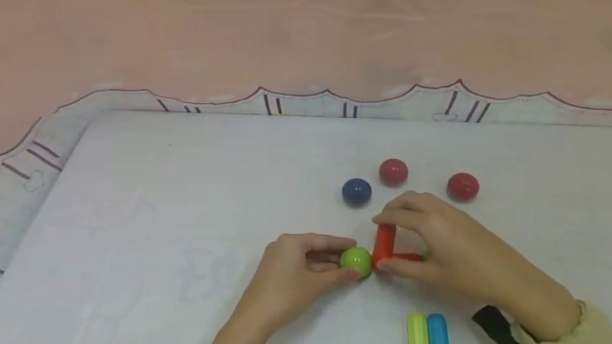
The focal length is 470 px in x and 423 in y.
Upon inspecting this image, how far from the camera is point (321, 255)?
1.667 ft

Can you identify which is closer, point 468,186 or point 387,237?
point 387,237

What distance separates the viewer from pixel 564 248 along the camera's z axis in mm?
507

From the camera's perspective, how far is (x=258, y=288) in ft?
1.39

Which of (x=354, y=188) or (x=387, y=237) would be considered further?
(x=354, y=188)

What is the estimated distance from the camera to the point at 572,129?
0.60 m

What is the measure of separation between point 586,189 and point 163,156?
0.52 metres

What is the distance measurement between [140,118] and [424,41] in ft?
1.37

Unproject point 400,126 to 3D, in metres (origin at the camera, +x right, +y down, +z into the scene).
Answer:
(0.128, -0.069, 0.627)

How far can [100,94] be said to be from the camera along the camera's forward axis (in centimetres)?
63.0

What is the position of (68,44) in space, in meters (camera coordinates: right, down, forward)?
(-0.256, -0.153, 0.494)

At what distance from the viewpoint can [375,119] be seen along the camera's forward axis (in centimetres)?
63.2

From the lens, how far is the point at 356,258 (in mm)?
493

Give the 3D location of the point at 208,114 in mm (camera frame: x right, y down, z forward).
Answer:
(-139, -92, 667)

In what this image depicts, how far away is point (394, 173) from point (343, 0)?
0.23 metres

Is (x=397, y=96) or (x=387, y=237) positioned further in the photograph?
(x=397, y=96)

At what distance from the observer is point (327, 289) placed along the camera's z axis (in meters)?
0.47

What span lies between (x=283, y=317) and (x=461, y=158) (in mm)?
319

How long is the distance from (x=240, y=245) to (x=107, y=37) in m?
0.29

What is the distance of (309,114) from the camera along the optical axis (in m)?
0.64

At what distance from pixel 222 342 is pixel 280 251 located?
96mm
